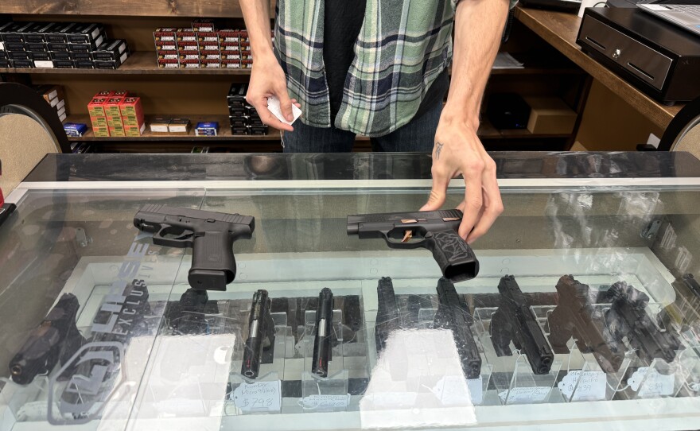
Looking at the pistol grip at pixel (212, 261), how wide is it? 2.2 inches
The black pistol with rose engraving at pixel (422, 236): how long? 7.4 inches
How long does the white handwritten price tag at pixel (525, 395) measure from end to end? 2.4 inches
